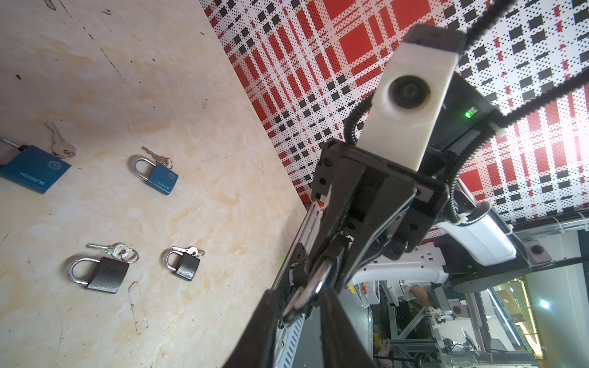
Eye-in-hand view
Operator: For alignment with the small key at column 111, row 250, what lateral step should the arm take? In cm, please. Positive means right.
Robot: -23
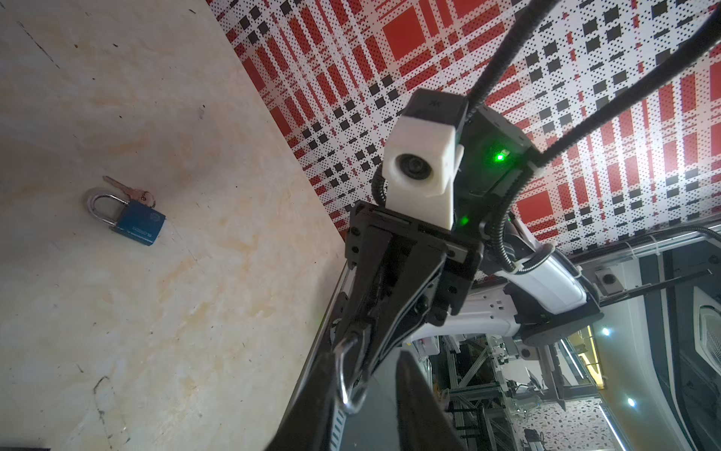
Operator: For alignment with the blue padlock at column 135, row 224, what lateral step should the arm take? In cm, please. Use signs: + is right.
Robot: -24
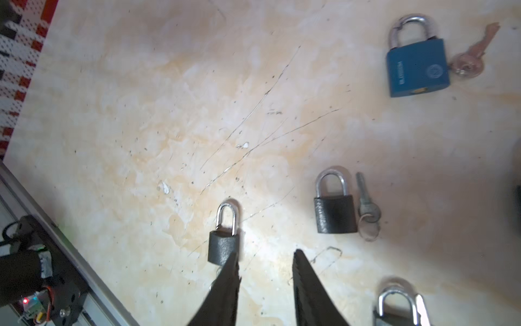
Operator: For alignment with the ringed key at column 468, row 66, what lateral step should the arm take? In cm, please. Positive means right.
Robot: 16
